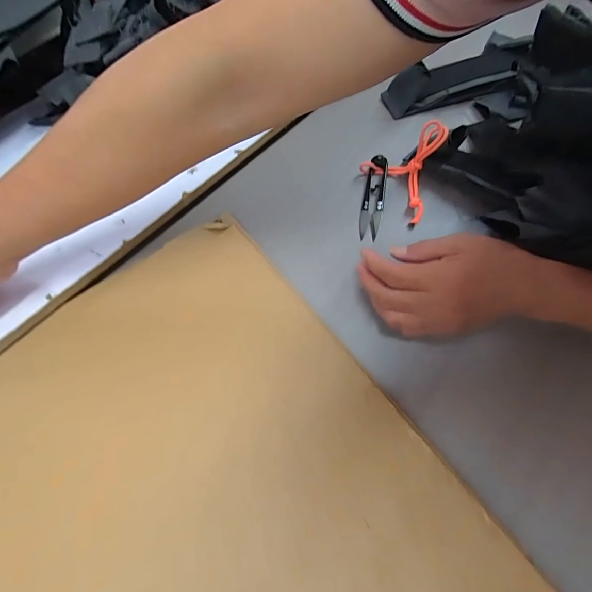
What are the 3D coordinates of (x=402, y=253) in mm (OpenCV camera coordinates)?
(87, -35, 287)

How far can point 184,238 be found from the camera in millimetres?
342

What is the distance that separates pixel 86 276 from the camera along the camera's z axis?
0.321m

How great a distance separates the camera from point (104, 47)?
0.392m

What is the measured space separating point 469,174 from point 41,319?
0.414 m

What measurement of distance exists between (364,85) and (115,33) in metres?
0.362

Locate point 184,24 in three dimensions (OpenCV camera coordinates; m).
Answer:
(-0.056, -0.136, 0.177)

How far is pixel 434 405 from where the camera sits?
0.276 meters

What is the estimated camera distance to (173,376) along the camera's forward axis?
0.349m

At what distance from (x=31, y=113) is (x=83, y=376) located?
1.292 feet

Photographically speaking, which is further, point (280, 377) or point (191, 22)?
point (280, 377)

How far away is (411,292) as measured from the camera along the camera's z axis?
0.264m

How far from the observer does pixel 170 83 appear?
18.1cm

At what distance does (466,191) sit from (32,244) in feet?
1.206

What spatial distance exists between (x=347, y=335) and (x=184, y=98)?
21.1 cm

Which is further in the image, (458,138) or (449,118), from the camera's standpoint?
(449,118)

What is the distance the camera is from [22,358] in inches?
12.00

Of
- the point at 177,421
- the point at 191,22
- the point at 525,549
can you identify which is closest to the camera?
the point at 191,22

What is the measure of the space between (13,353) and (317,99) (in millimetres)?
318

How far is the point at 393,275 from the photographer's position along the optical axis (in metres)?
0.265

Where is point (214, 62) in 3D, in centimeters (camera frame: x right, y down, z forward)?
(-4.0, -11.5, 17.4)

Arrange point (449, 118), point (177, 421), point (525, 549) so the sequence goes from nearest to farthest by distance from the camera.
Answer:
point (525, 549)
point (177, 421)
point (449, 118)

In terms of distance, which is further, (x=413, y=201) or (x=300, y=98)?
(x=413, y=201)
